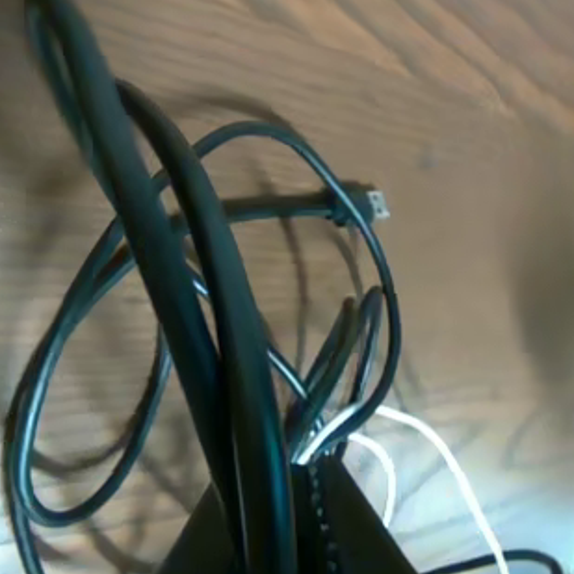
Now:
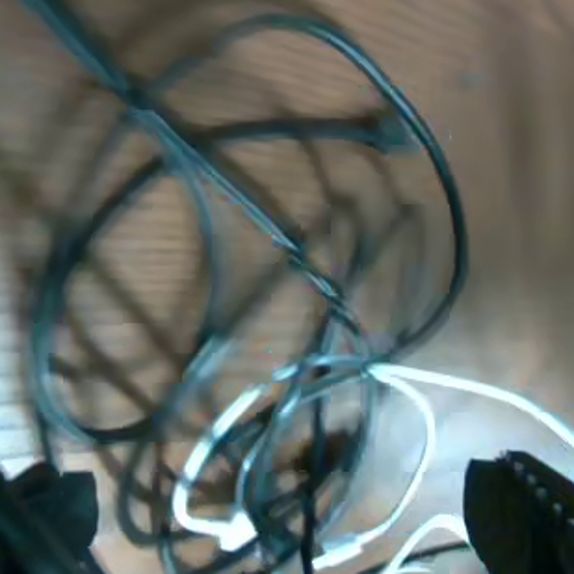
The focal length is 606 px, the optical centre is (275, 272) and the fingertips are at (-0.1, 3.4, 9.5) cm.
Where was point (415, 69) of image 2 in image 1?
[377, 155]
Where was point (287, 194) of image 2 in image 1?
[264, 273]
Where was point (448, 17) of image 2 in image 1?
[407, 109]
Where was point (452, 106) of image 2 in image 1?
[414, 185]
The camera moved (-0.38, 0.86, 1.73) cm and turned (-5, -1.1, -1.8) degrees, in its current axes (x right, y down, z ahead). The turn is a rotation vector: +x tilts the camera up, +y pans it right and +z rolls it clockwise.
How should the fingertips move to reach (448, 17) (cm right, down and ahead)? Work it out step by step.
Same point in image 1: (407, 109)
Lens distortion: small
Without the rotation = (407, 109) rotated by (5, 1.1, 1.8) degrees = (429, 55)
Disparity in y = 55 - 17 = 38 px
Pixels from centre = 55 - 272 = -217 px
Depth = (focal length · move down - pixels from centre · move ahead) / disparity = (606 · 0.86 - (-217) · 1.73) / 38 = (521.16 - (-375.41)) / 38 = 896.57 / 38 = 23.6 cm
Right of the camera = (x - centre x) · depth / focal length = (448 - 275) · 23.6 / 606 = 6.7 cm
Down from the camera = (y - centre y) · depth / focal length = (17 - 272) · 23.6 / 606 = -9.9 cm
Offset = (right, down, depth) - fingertips = (6.7, -9.9, 23.6) - (-0.1, 3.4, 9.5) = (6.8, -13.3, 14.1) cm
If I closed now, would that point be between the fingertips? no
